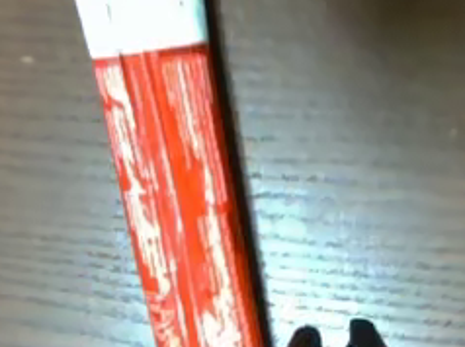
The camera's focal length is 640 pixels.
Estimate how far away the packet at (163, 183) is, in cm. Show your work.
Actual span ≈ 3.1 cm
Edges: (121, 190), (241, 171)
Apparent span = √((241 − 121)² + (190 − 171)²) = 121 px
Distance from the camera = focal length × actual span / apparent span = 640 × 3.1 / 121 = 16.4 cm
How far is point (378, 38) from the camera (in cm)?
15.0
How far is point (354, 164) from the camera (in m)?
0.158
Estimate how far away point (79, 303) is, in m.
0.174
